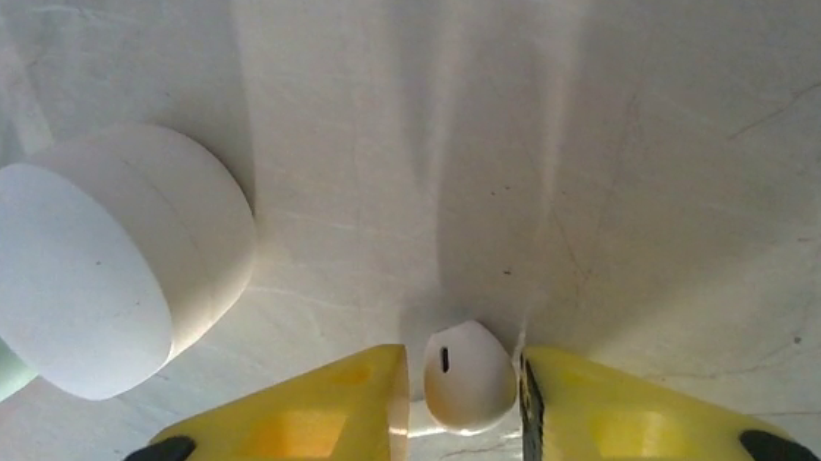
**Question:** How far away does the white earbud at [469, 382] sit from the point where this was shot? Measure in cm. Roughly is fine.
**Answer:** 9 cm

